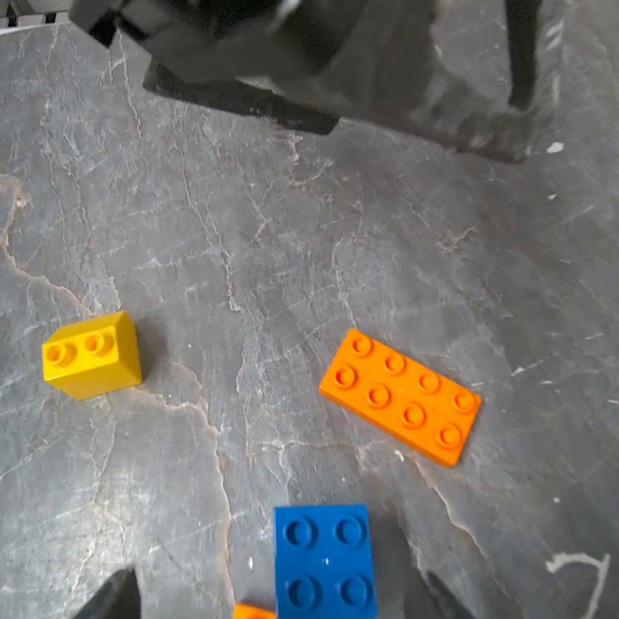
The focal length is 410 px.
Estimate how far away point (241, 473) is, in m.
0.178
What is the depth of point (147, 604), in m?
0.163
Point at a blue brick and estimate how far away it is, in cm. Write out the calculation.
Location: (323, 535)
Opposite edges: (274, 565), (373, 562)
Apparent size = √((373 - 274)² + (565 - 562)²) = 99 px
Actual size ≈ 3.2 cm
Depth = focal length × actual size / apparent size = 410 × 3.2 / 99 = 13.3 cm
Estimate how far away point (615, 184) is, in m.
0.221
